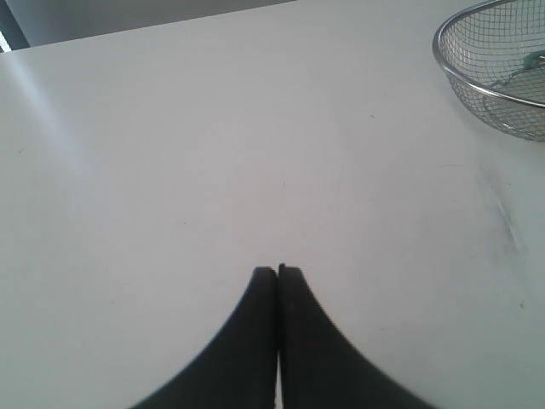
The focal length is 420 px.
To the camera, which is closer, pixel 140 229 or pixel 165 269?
pixel 165 269

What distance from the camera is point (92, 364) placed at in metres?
0.248

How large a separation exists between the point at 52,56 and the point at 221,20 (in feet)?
0.836

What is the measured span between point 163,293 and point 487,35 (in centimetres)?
37.4

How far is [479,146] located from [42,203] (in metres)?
0.375

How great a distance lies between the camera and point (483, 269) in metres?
0.263

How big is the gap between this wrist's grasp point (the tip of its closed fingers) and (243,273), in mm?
168

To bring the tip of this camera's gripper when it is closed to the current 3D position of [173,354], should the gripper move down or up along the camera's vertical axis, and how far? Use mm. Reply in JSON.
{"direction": "down", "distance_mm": 67}

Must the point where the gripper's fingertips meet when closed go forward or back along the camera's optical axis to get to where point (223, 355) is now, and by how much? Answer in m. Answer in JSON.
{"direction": "back", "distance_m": 0.046}

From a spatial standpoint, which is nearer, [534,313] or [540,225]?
[534,313]

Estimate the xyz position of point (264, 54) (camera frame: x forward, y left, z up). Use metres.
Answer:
(0.536, 0.009, 0.168)

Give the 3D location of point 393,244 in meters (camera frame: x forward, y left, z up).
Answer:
(0.287, -0.084, -0.040)

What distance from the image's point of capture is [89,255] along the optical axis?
31.3 cm

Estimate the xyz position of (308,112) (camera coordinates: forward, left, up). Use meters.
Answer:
(0.424, -0.038, 0.074)

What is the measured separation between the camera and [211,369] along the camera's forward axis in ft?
0.228

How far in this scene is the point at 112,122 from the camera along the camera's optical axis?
1.507 ft

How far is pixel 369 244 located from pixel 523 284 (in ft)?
0.303

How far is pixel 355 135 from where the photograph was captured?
385 millimetres

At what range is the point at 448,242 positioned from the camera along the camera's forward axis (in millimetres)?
282

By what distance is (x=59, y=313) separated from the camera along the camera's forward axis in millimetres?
278

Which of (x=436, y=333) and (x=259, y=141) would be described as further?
(x=259, y=141)

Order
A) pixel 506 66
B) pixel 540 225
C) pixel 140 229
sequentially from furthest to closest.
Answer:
pixel 506 66, pixel 140 229, pixel 540 225

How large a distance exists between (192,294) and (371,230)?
131 mm

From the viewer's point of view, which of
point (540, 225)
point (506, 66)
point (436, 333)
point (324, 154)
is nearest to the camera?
point (436, 333)

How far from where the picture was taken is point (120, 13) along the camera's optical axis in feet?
3.303

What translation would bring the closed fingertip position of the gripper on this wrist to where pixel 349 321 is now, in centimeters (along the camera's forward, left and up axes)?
(12.8, -4.4, -4.8)

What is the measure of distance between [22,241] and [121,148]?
0.411 ft
